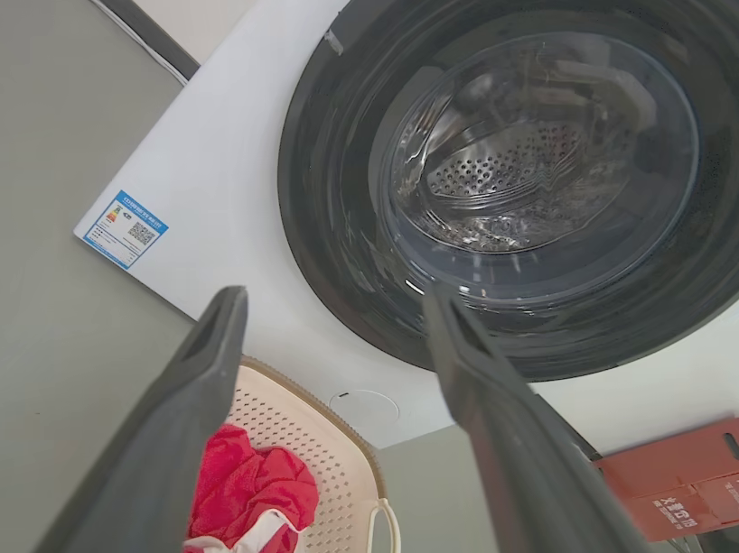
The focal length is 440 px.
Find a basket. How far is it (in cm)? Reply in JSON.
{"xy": [307, 443], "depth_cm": 56.5}
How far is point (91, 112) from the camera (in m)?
0.700
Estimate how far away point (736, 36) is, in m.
0.308
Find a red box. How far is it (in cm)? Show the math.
Position in the image: (696, 485)
Opposite edges: (680, 433), (711, 531)
Apparent size = √((711 - 680)² + (531 - 433)²) = 103 px
Actual size ≈ 23.2 cm
Distance from the camera = focal length · actual size / apparent size = 440 · 23.2 / 103 = 99.1 cm
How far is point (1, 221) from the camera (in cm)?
51.3
